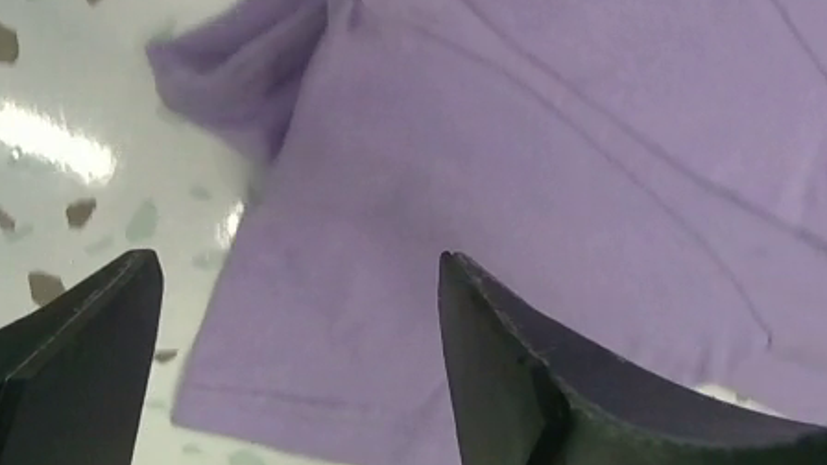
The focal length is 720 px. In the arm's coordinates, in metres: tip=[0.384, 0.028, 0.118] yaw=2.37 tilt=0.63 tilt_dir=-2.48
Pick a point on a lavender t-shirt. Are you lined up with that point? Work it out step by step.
Lavender t-shirt: pixel (584, 106)
Spot straight below the gripper: (276, 149)
Offset right in the picture ≈ 0.113 m
Offset up in the picture ≈ 0.015 m
Picture right, in the arm's axes = (cos(yaw), sin(yaw)) = (cos(2.37), sin(2.37)) = (-0.717, 0.697)
Picture up, in the arm's axes = (-sin(yaw), cos(yaw)) = (-0.697, -0.717)
Move = offset right × picture right + offset up × picture up = 0.113 × (-0.717, 0.697) + 0.015 × (-0.697, -0.717) = (-0.091, 0.068) m
Goal = tip + move = (0.384, 0.028) + (-0.091, 0.068) = (0.293, 0.096) m
Length of the move = √((-0.091)² + 0.068²) = 0.114 m
Lined up (within 0.02 m)? 0.114 ≥ 0.02, so no
